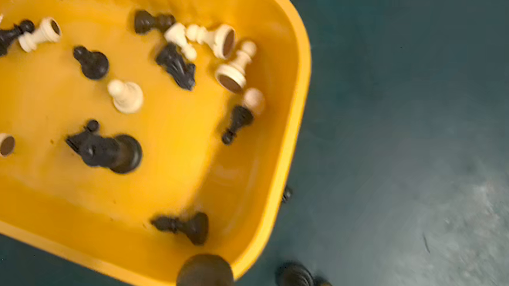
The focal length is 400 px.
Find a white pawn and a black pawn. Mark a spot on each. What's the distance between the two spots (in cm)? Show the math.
White pawn: pixel (229, 72), depth ≈ 24.7 cm
Black pawn: pixel (96, 65), depth ≈ 27.2 cm
Difference in the image plane ≈ 9.0 cm
Depth difference = 27.2 − 24.7 = 2.5 cm
Straight-line distance = √(difference in the image plane² + depth difference²) = √(9.0² + 2.5²) = 9.3 cm
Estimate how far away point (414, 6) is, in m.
0.258
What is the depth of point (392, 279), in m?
0.239
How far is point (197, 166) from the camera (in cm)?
26.1
